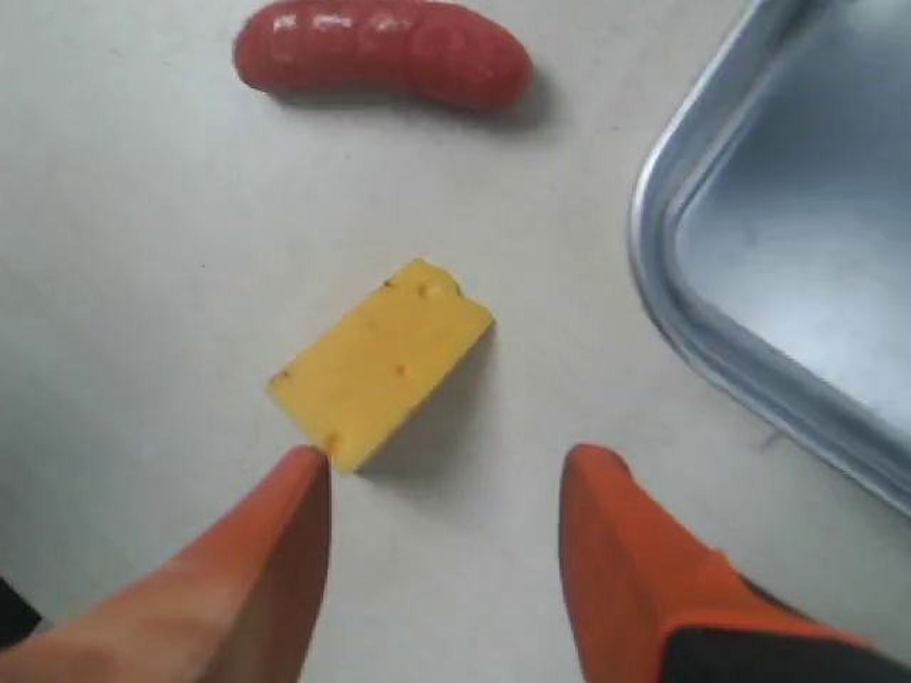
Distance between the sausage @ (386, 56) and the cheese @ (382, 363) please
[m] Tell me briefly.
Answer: About 0.091 metres.
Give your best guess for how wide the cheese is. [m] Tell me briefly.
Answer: 0.035 metres wide.
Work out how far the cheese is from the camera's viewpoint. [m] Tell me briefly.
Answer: 0.205 metres or so.
